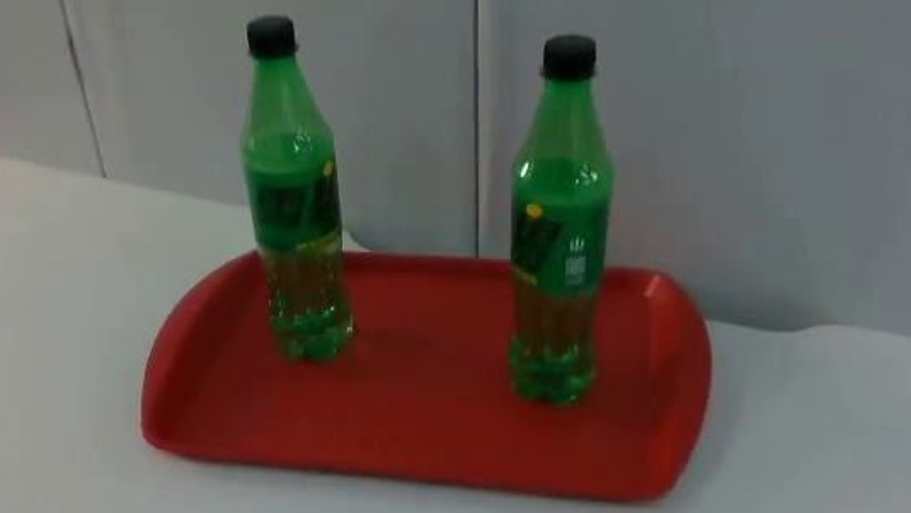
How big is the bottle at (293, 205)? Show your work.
Real size: about 24.0 cm
Edges: (274, 18), (310, 358)
Apparent size = sqrt((310 - 274)^2 + (358 - 18)^2) = 342 px
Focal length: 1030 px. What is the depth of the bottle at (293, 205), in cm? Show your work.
Distance from the camera = focal length * real size / apparent size = 1030 * 24.0 / 342 = 72.3 cm
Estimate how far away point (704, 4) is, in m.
0.67
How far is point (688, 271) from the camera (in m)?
0.79
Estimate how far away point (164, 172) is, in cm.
99.1
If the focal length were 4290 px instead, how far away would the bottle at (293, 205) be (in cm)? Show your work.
Distance from the camera = focal length * real size / apparent size = 4290 * 24.0 / 342 = 301.1 cm
